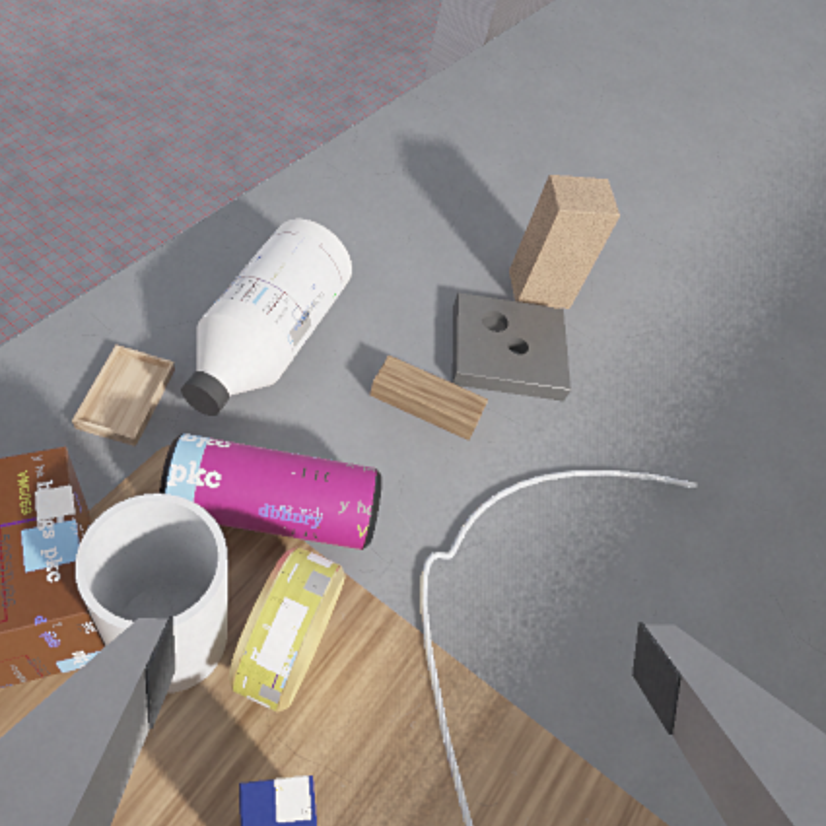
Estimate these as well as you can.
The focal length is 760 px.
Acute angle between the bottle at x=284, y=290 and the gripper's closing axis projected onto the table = 64 degrees
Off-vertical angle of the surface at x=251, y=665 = 36 degrees
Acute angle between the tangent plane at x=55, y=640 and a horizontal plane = 90 degrees
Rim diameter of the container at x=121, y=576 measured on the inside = 6.2 centimetres
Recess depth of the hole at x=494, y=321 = 0.7 centimetres
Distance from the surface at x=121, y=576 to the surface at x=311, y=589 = 11.1 centimetres
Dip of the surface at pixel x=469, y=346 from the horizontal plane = 0 degrees
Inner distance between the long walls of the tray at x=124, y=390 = 4.0 centimetres
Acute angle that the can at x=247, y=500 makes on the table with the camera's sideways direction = 5 degrees
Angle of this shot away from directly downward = 36 degrees
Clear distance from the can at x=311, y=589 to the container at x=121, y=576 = 1.4 centimetres
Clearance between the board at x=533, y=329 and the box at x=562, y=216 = 1.0 centimetres
